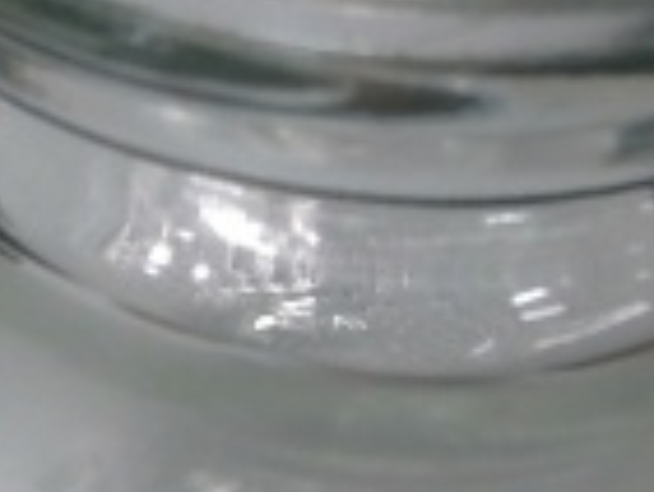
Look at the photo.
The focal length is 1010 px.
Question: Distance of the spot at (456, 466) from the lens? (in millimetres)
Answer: Its depth is about 71 millimetres.

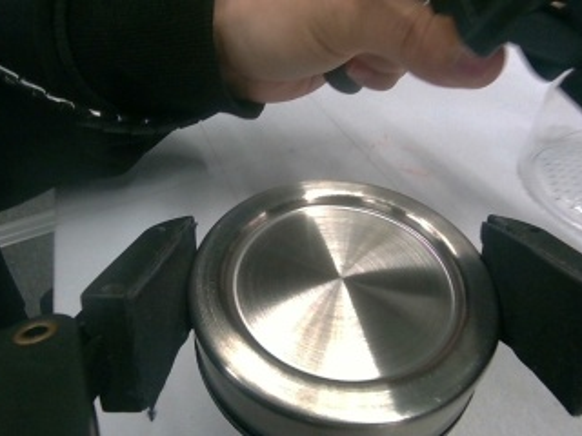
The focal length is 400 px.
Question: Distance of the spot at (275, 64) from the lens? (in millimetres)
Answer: Its depth is about 167 millimetres.

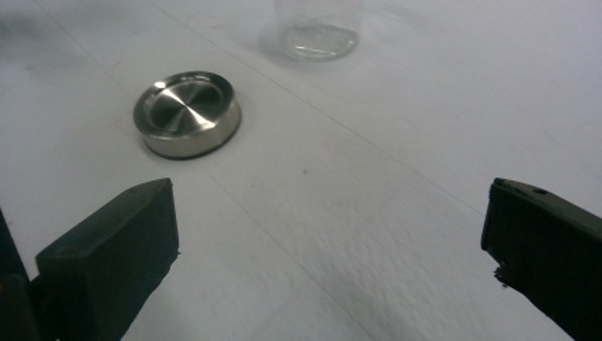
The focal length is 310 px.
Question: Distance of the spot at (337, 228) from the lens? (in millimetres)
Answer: Its depth is about 176 millimetres.

